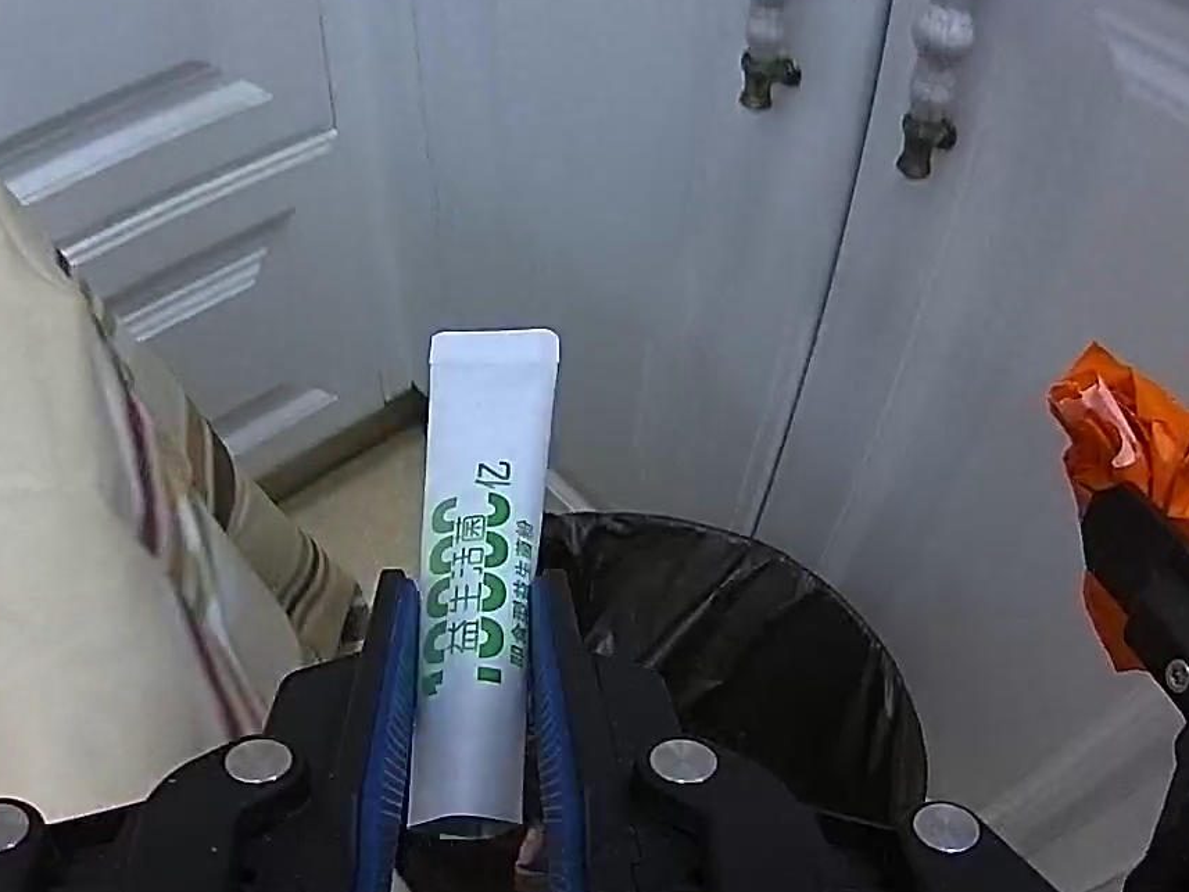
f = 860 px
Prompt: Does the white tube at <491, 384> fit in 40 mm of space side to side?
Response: yes

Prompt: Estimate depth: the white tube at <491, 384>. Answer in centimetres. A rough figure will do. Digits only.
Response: 14

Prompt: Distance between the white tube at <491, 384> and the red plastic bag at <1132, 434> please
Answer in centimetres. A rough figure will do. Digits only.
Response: 12

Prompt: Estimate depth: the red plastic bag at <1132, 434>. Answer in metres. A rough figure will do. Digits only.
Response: 0.12

